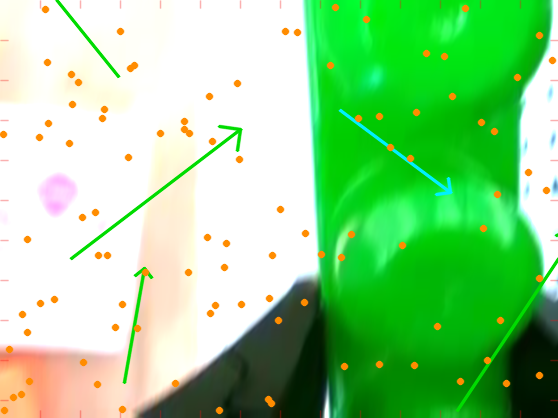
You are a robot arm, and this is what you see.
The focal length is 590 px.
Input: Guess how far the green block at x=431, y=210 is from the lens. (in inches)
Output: 2.8 inches.
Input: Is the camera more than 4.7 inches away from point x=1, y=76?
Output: Yes.
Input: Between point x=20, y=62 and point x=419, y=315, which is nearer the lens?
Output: Point x=419, y=315.
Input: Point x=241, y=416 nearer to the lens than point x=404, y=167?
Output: Yes.
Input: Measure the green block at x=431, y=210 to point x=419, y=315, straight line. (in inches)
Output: 0.5 inches.
